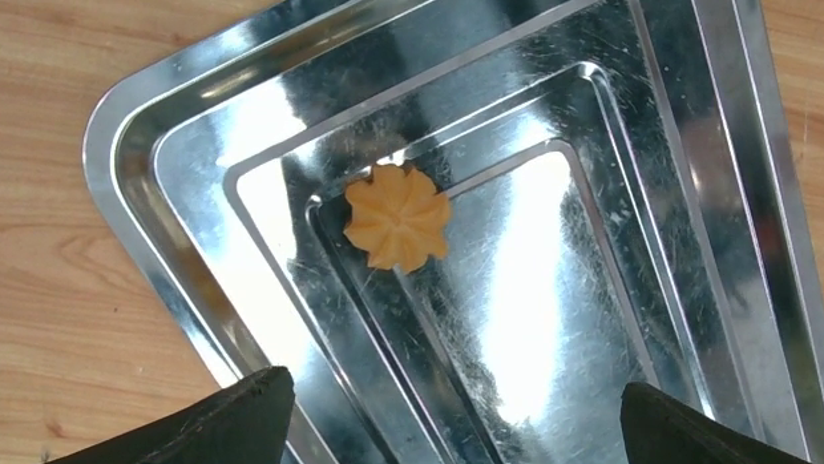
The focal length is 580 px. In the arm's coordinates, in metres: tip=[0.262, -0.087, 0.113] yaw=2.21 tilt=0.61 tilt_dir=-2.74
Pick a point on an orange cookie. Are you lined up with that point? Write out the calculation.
Orange cookie: at (403, 214)
Where the gripper would land if lowered vertically: (418, 294)
Gap right in the image: about -0.007 m
Gap up in the image: about 0.035 m
Image right, in the arm's axes = (cos(yaw), sin(yaw)) = (cos(2.21), sin(2.21)) = (-0.597, 0.803)
Image up, in the arm's axes = (-sin(yaw), cos(yaw)) = (-0.803, -0.597)
Move = gap right * image right + gap up * image up = -0.007 * (-0.597, 0.803) + 0.035 * (-0.803, -0.597) = (-0.024, -0.027) m
Goal = tip + move = (0.262, -0.087) + (-0.024, -0.027) = (0.238, -0.114) m
Length of the move = sqrt((-0.024)^2 + (-0.027)^2) = 0.036 m
Lined up (within 0.02 m)? 0.036 >= 0.02, so no
